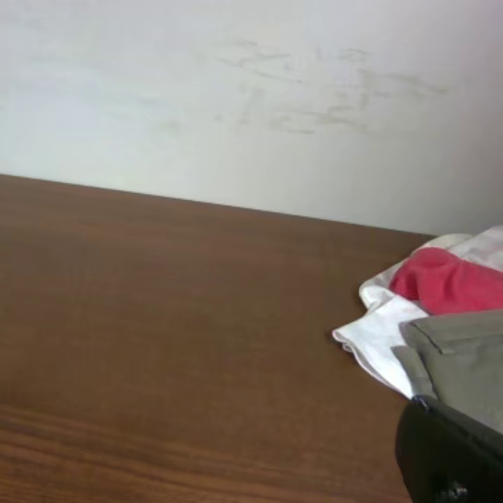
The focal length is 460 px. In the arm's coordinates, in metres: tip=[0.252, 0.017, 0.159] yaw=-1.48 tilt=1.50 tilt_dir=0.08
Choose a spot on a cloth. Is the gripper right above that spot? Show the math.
Cloth: pixel (456, 285)
Going straight down, the gripper lands: below the image
Offset right in the image ≈ 0.279 m
Offset up in the image ≈ 0.306 m
Image right, in the arm's axes = (cos(yaw), sin(yaw)) = (cos(-1.48), sin(-1.48)) = (0.091, -0.996)
Image up, in the arm's axes = (-sin(yaw), cos(yaw)) = (0.996, 0.091)
Move = offset right × image right + offset up × image up = 0.279 × (0.091, -0.996) + 0.306 × (0.996, 0.091) = (0.330, -0.250) m
Goal = tip + move = (0.252, 0.017) + (0.330, -0.250) = (0.582, -0.233) m
Distance to move = √(0.330² + (-0.250)²) = 0.414 m
Lined up (within 0.02 m)? 0.414 ≥ 0.02, so no
